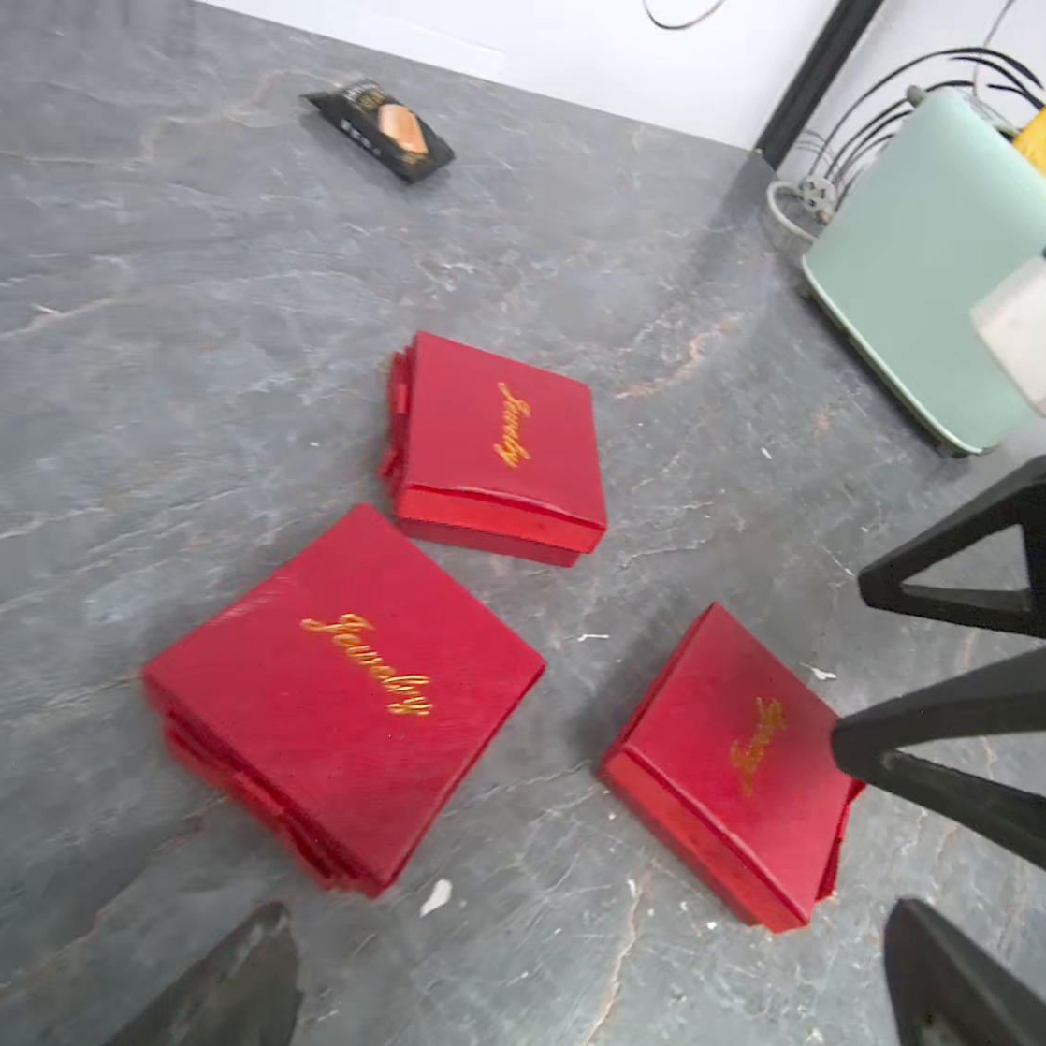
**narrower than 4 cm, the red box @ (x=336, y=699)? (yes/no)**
no

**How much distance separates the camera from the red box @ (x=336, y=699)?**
18.2 cm

